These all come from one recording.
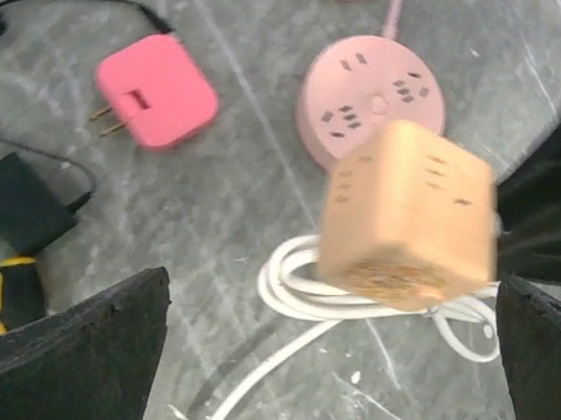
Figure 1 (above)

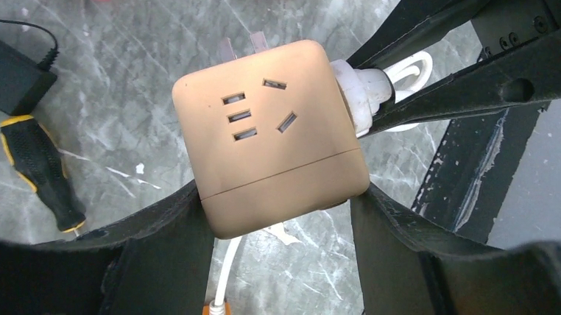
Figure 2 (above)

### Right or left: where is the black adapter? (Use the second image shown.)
Left

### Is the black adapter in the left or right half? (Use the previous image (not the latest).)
Left

